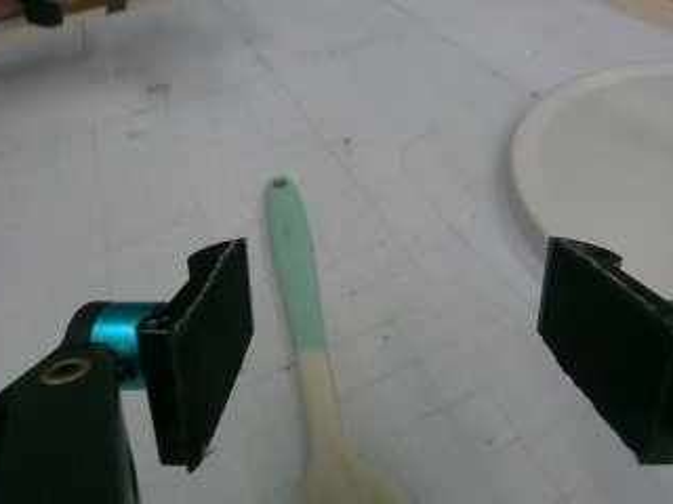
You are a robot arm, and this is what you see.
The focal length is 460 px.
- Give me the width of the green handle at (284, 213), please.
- Around 0.7 in, I'd say.
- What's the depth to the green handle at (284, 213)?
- It's about 8.7 in away.
